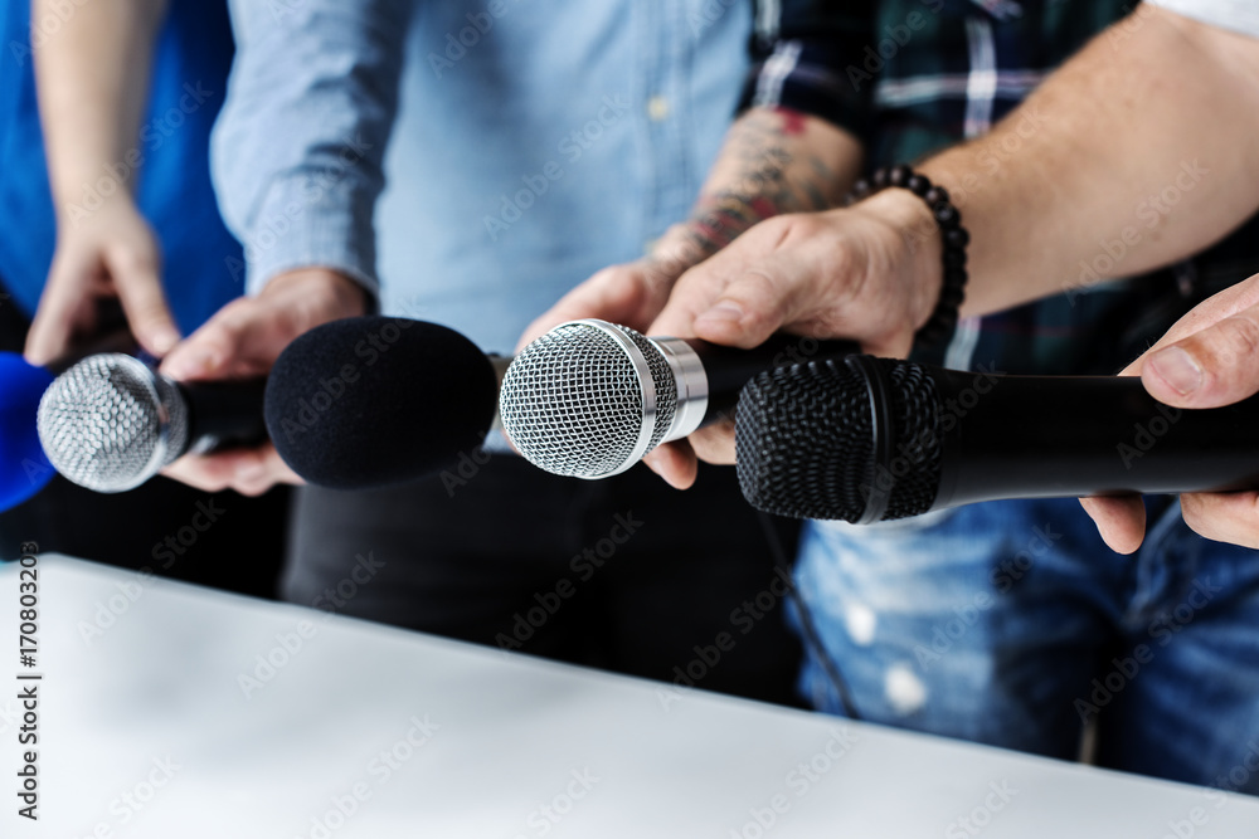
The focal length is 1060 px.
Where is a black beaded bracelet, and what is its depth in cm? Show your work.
Position in the image: (947, 239)
Endpoints: (900, 164), (956, 326)
Apparent size = √((956 - 900)² + (326 - 164)²) = 171 px
Real size ≈ 7.0 cm
Depth = focal length × real size / apparent size = 1060 × 7.0 / 171 = 43.4 cm
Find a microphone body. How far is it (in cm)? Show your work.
Position in the image: (627, 391)
Endpoints: (501, 416), (854, 344)
Apparent size = √((854 - 501)² + (416 - 344)²) = 360 px
Real size ≈ 10.7 cm
Depth = focal length × real size / apparent size = 1060 × 10.7 / 360 = 31.5 cm
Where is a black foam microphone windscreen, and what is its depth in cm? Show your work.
Position in the image: (378, 401)
Endpoints: (267, 416), (496, 386)
Apparent size = √((496 - 267)² + (416 - 386)²) = 231 px
Real size ≈ 8.0 cm
Depth = focal length × real size / apparent size = 1060 × 8.0 / 231 = 36.7 cm
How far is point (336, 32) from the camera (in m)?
0.565
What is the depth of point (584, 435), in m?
0.308
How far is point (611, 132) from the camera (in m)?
0.627
